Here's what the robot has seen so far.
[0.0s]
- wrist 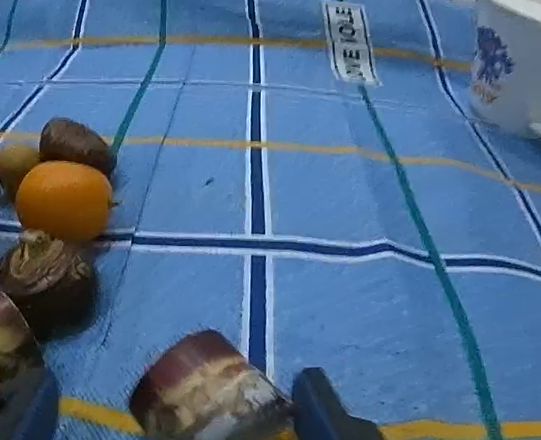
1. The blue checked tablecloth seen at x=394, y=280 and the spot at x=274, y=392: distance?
approx. 3.4 inches
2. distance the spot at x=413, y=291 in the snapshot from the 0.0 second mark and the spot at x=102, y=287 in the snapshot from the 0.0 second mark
approx. 4.6 inches
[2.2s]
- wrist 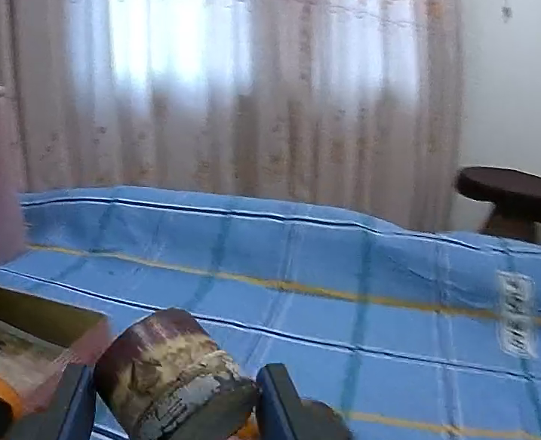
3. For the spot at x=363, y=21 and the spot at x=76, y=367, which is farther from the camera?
the spot at x=363, y=21
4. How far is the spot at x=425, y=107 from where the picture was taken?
approx. 85.7 inches
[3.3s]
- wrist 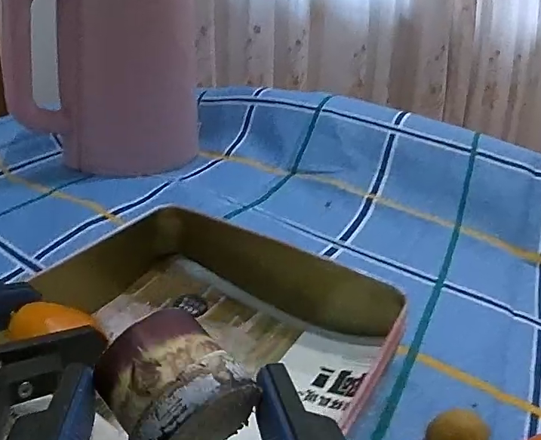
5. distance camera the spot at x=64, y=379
approx. 3.9 inches
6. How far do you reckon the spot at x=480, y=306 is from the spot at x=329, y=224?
approx. 5.2 inches
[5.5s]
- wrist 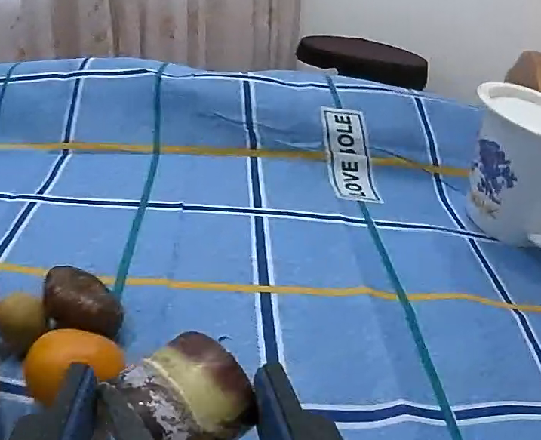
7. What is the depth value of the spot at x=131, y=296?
approx. 8.8 inches
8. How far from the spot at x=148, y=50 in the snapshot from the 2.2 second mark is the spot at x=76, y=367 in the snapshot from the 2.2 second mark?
approx. 51.0 inches
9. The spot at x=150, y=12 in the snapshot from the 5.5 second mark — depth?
approx. 59.6 inches
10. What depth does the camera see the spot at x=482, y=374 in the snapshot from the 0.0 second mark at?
approx. 5.6 inches
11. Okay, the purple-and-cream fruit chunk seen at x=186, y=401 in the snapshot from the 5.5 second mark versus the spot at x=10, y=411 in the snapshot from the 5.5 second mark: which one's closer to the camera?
the purple-and-cream fruit chunk seen at x=186, y=401 in the snapshot from the 5.5 second mark
